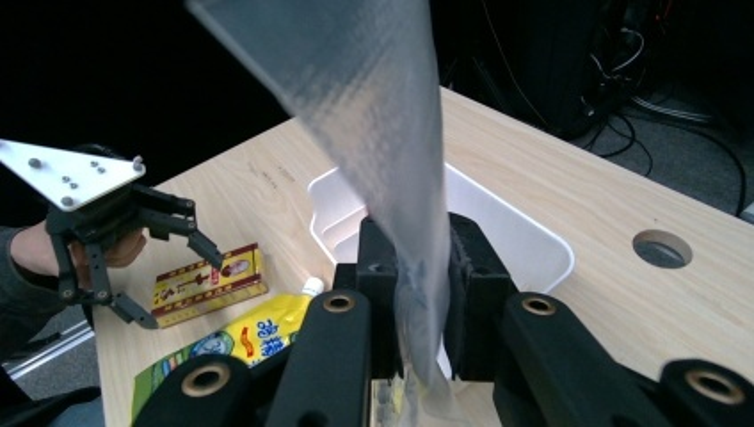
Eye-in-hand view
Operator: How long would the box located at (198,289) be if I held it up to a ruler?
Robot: 0.122 meters
